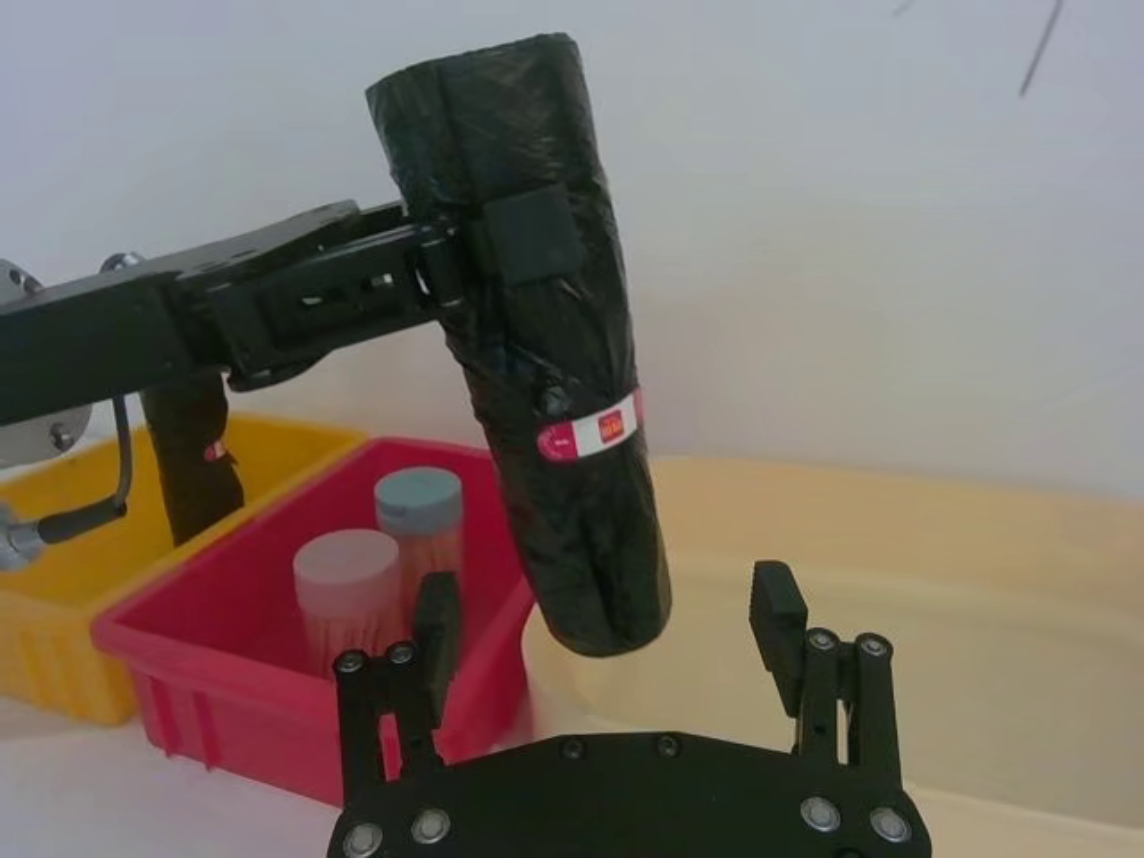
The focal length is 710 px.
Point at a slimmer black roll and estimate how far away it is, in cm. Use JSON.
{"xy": [483, 126], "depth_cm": 14.4}
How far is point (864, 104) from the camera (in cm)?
38.6
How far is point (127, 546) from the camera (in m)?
0.46
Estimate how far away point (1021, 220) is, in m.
0.39
